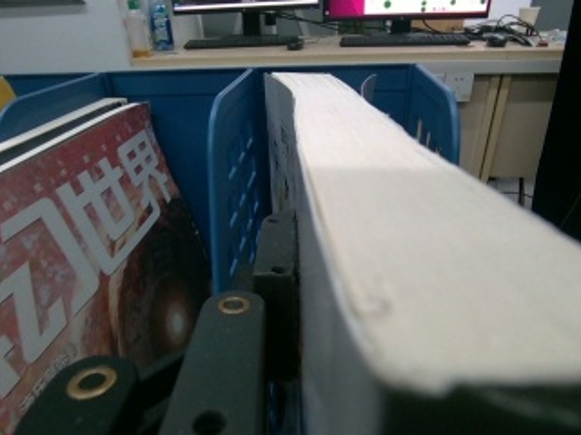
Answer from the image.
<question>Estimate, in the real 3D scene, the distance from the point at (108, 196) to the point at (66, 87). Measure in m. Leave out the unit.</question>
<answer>0.060</answer>
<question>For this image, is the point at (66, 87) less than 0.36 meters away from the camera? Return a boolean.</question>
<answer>true</answer>
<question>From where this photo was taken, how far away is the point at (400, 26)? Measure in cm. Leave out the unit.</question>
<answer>151.6</answer>
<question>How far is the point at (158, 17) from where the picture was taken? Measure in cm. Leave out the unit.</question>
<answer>137.4</answer>
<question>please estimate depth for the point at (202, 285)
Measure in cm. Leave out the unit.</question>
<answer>23.9</answer>
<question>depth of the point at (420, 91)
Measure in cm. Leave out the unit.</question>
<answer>17.9</answer>
